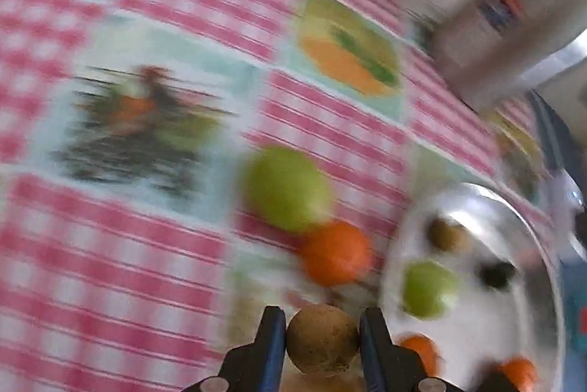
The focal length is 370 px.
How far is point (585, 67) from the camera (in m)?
0.446
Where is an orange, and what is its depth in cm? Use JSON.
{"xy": [336, 254], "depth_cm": 18.7}
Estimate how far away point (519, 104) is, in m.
0.456
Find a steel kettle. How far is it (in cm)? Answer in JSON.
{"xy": [555, 8], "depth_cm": 24.6}
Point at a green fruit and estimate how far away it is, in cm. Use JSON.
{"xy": [286, 189], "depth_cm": 17.9}
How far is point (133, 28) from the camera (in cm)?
19.1
